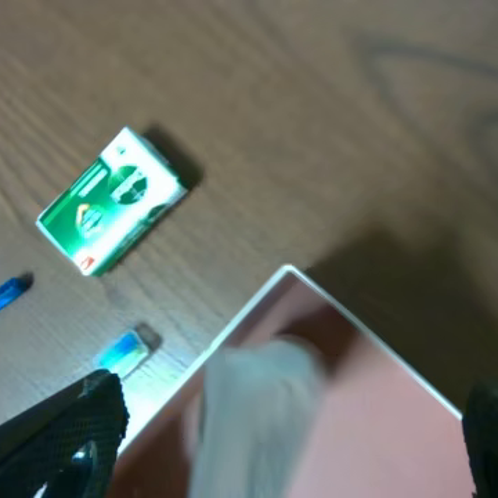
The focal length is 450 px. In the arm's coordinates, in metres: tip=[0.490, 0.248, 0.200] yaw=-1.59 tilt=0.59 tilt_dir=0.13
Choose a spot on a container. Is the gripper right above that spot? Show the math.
Container: at (404, 414)
Going straight down, the gripper lands at: (317, 346)
Error right in the image ≈ 0.055 m
Error up in the image ≈ -0.041 m
Image right, in the arm's axes = (cos(yaw), sin(yaw)) = (cos(-1.59), sin(-1.59)) = (-0.019, -1.000)
Image up, in the arm's axes = (-sin(yaw), cos(yaw)) = (1.000, -0.019)
Move = error right × image right + error up × image up = 0.055 × (-0.019, -1.000) + (-0.041) × (1.000, -0.019) = (-0.042, -0.054) m
Target = tip + move = (0.490, 0.248) + (-0.042, -0.054) = (0.448, 0.194) m
Length of the move = √((-0.042)² + (-0.054)²) = 0.068 m
Lined up (within 0.02 m)? 0.068 ≥ 0.02, so no
